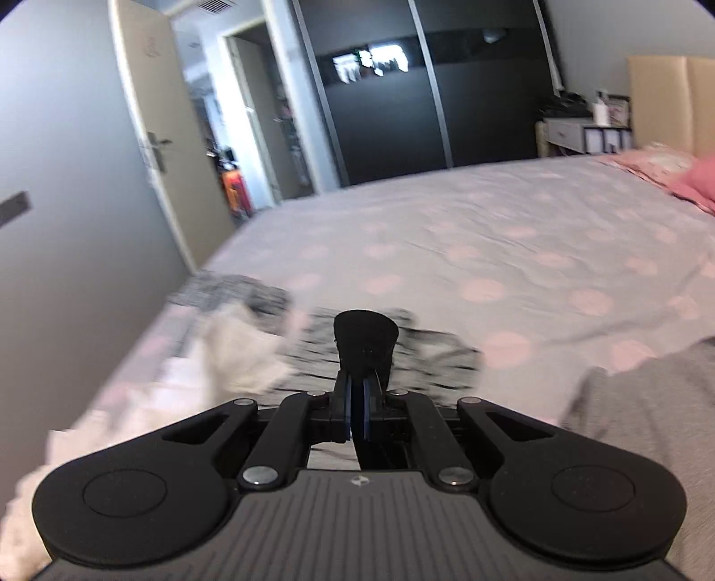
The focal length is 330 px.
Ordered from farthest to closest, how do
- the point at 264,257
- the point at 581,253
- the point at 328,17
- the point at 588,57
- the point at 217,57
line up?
the point at 217,57, the point at 328,17, the point at 588,57, the point at 264,257, the point at 581,253

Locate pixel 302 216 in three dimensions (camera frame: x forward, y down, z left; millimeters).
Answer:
(1141, -289, 199)

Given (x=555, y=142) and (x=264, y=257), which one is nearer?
(x=264, y=257)

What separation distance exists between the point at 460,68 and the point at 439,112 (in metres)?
0.36

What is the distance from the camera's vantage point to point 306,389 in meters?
0.37

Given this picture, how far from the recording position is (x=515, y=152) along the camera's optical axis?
1979mm

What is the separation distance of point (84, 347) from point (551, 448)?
61.36 inches

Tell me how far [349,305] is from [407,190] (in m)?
0.70

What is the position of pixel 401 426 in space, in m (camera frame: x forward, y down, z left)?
(0.094, 0.038, -0.013)

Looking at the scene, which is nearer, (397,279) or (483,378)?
(483,378)

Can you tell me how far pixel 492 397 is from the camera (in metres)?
0.33

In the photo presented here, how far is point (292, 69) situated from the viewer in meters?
1.79

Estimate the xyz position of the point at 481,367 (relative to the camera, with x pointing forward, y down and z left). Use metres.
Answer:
(0.369, 0.082, -0.145)

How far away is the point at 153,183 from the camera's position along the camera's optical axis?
1.52 meters

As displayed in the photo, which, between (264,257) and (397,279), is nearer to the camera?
(397,279)

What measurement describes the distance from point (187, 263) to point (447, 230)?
1598 millimetres

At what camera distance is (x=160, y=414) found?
0.915 ft

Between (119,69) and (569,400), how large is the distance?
2239 mm

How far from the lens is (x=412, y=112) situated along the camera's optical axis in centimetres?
196.0

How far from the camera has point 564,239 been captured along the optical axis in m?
0.59

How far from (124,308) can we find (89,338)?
0.27 m

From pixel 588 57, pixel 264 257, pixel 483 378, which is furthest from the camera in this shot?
pixel 588 57

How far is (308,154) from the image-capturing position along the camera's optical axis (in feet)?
6.92
